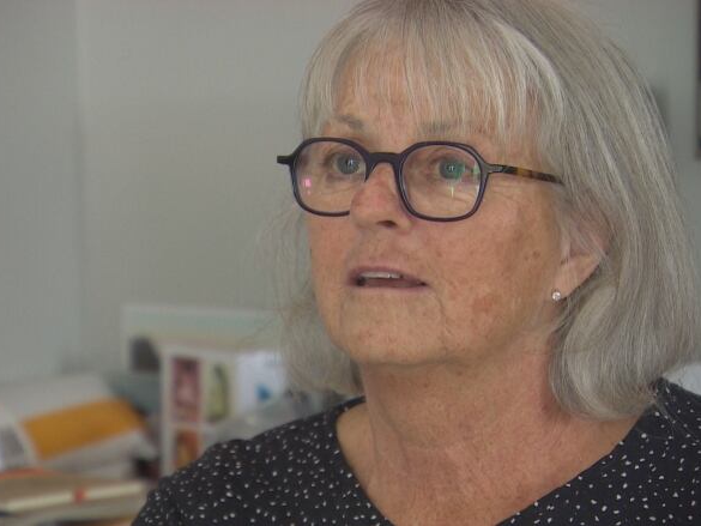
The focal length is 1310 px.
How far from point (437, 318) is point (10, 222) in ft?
4.51

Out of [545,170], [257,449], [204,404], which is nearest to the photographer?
[545,170]

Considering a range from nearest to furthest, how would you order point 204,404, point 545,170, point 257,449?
1. point 545,170
2. point 257,449
3. point 204,404

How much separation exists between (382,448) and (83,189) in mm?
1335

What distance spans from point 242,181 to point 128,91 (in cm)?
29

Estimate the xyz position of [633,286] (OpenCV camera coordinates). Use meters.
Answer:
(0.26, 0.02, 1.23)

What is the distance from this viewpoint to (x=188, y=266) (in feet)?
7.92

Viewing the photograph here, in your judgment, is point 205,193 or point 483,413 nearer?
point 483,413

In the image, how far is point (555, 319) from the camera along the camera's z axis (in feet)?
4.11

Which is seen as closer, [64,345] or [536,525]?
[536,525]

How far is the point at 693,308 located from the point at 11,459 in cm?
120

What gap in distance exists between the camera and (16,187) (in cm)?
233

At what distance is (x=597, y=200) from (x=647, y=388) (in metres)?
0.19

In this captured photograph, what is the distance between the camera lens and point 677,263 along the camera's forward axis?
125cm

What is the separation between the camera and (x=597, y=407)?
1.22 meters

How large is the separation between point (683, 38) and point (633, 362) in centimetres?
78

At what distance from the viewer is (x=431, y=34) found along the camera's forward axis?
1.18m

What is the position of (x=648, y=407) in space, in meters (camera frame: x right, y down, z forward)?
(0.29, 0.14, 1.26)

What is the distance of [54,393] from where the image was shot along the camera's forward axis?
2240 millimetres

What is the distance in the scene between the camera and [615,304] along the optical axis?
4.06 ft

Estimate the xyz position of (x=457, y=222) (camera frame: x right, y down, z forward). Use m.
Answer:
(0.09, -0.04, 1.14)

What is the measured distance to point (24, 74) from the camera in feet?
7.65

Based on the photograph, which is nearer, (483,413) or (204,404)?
(483,413)
